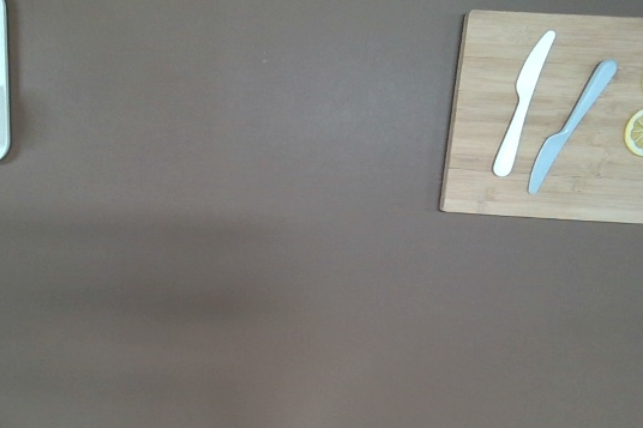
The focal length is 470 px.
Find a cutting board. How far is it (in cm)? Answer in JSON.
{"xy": [598, 181], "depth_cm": 58.3}
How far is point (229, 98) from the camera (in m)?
0.583
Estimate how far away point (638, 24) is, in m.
0.544
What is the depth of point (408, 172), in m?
0.598
